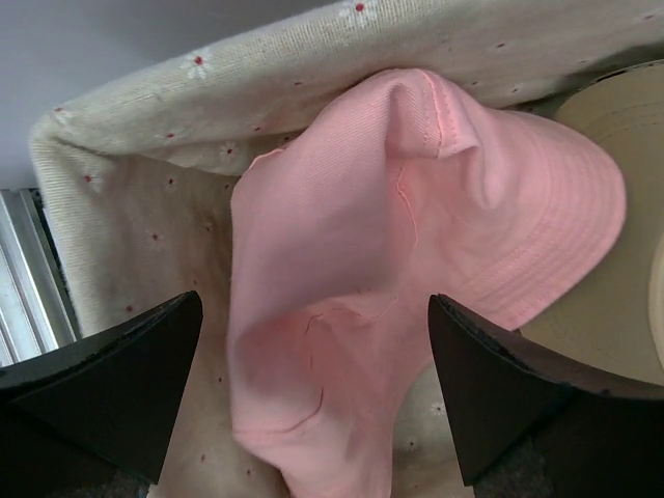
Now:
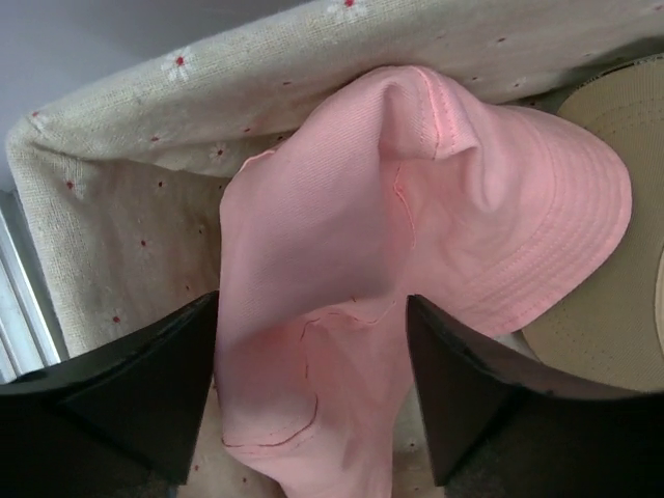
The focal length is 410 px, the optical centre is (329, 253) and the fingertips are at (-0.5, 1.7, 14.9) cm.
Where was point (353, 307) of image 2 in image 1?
[358, 301]
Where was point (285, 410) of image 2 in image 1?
[292, 398]
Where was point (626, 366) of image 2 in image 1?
[621, 363]
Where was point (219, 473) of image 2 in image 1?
[224, 464]
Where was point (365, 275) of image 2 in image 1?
[369, 270]
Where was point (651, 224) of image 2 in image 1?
[644, 225]
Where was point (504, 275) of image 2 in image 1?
[503, 274]
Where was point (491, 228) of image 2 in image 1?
[490, 227]
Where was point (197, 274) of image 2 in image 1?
[204, 269]
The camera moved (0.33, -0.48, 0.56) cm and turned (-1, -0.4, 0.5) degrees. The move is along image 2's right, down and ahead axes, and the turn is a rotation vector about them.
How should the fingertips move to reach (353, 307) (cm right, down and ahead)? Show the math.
Match in image 1: (358, 301)
Lens distortion: small
Without the rotation = (358, 301) rotated by (1, 0.4, -0.5) degrees = (361, 294)
Parallax in y = 294 - 307 = -13 px
Pixels from centre = 294 - 253 = 41 px
Depth = (focal length * move down - pixels from centre * move ahead) / parallax = (410 * (-0.48) - 41 * 0.56) / (-13) = (-196.8 - 22.96) / (-13) = -219.76 / (-13) = 16.9 cm
Right of the camera = (x - centre x) * depth / focal length = (353 - 329) * 16.9 / 410 = 1.0 cm
Down from the camera = (y - centre y) * depth / focal length = (307 - 253) * 16.9 / 410 = 2.2 cm
From the fingertips = (right, down, depth) - fingertips = (1.0, 2.2, 16.9) - (-0.5, 1.7, 14.9) = (1.5, 0.5, 2.0) cm
Would the fingertips close on that exact spot? no
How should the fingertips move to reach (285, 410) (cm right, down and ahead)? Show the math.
Match in image 1: (292, 398)
Lens distortion: small
Without the rotation = (292, 398) rotated by (1, 0.4, -0.5) degrees = (296, 390)
Parallax in y = 390 - 410 = -20 px
Pixels from centre = 390 - 253 = 137 px
Depth = (focal length * move down - pixels from centre * move ahead) / parallax = (410 * (-0.48) - 137 * 0.56) / (-20) = (-196.8 - 76.72) / (-20) = -273.52 / (-20) = 13.7 cm
Right of the camera = (x - centre x) * depth / focal length = (285 - 329) * 13.7 / 410 = -1.5 cm
Down from the camera = (y - centre y) * depth / focal length = (410 - 253) * 13.7 / 410 = 5.2 cm
From the fingertips = (right, down, depth) - fingertips = (-1.5, 5.2, 13.7) - (-0.5, 1.7, 14.9) = (-1.0, 3.5, -1.2) cm
Would the fingertips close on that exact spot? maybe
